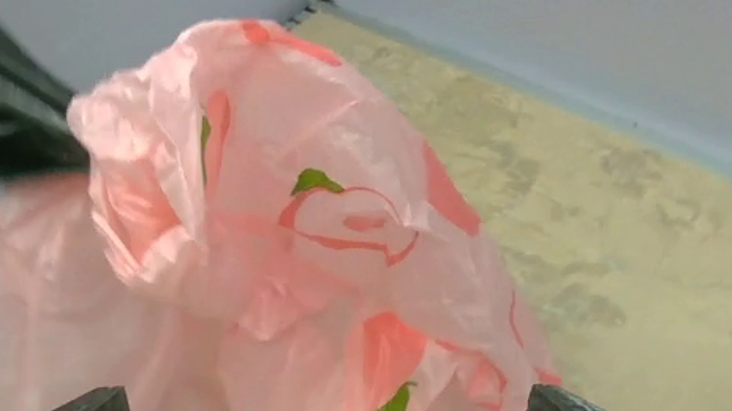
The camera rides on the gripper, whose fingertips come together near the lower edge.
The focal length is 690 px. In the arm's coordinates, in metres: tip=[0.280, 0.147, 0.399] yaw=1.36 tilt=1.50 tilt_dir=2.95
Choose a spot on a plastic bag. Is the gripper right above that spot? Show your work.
Plastic bag: pixel (388, 361)
Spot straight below the gripper: below the image
Error right in the image ≈ -0.001 m
Error up in the image ≈ 0.086 m
Image right, in the arm's axes = (cos(yaw), sin(yaw)) = (cos(1.36), sin(1.36)) = (0.209, 0.978)
Image up, in the arm's axes = (-sin(yaw), cos(yaw)) = (-0.978, 0.209)
Move = error right × image right + error up × image up = -0.001 × (0.209, 0.978) + 0.086 × (-0.978, 0.209) = (-0.084, 0.017) m
New position = tip + move = (0.280, 0.147) + (-0.084, 0.017) = (0.196, 0.164) m
Distance to move = √((-0.084)² + 0.017²) = 0.086 m
Lined up (within 0.02 m)? 0.086 ≥ 0.02, so no
